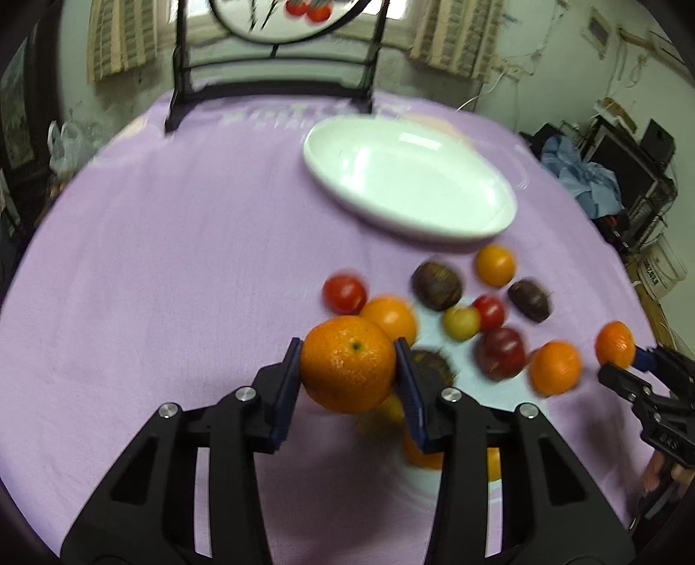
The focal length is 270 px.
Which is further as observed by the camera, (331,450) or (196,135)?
(196,135)

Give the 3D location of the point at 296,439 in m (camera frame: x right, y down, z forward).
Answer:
(-0.028, 0.091, 0.127)

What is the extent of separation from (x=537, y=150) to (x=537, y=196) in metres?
0.87

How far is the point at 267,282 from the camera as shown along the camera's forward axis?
18.5cm

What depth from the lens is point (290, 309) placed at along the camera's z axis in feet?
0.58

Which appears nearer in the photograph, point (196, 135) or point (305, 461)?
point (305, 461)

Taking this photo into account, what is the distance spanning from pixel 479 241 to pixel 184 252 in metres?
0.28

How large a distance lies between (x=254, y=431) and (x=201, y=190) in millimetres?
246

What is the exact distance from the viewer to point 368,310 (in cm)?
15.9

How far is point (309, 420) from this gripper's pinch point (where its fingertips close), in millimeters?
52

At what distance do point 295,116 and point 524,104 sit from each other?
128.5cm

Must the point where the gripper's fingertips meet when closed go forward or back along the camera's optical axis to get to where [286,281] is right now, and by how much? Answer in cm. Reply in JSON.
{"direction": "forward", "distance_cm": 5.7}

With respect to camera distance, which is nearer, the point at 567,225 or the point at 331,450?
the point at 331,450

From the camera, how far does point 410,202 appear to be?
266mm

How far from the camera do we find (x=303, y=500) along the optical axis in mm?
105

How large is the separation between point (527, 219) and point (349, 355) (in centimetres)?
34.1

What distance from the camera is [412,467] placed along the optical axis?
124 mm

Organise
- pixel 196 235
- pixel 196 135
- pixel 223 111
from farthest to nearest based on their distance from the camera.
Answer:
pixel 223 111 → pixel 196 135 → pixel 196 235

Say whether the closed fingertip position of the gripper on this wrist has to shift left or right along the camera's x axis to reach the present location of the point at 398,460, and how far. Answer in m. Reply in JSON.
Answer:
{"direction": "right", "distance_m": 0.030}

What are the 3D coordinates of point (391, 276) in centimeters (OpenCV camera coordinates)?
(3.4, 0.0, 20.7)

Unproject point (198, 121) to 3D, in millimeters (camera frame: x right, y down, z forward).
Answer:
(-250, -258, 342)

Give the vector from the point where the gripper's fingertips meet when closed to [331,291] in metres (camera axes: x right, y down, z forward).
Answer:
(-0.010, -0.025, 0.037)

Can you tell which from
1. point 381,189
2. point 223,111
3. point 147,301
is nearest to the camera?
point 147,301

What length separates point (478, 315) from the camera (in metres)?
0.18

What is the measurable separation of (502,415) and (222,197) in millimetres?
266

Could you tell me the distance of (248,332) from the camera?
16.1 cm

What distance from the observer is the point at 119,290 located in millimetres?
152
